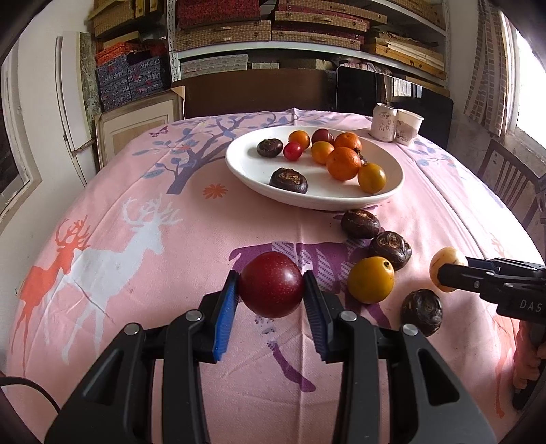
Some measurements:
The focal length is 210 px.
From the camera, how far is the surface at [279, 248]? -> 194 mm
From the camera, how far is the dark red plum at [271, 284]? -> 101 mm
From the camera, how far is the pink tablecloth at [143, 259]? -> 179 mm
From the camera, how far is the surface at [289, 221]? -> 219 mm
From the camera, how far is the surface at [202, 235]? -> 205 mm
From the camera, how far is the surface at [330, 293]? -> 94 mm
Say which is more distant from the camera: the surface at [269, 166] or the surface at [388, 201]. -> the surface at [269, 166]
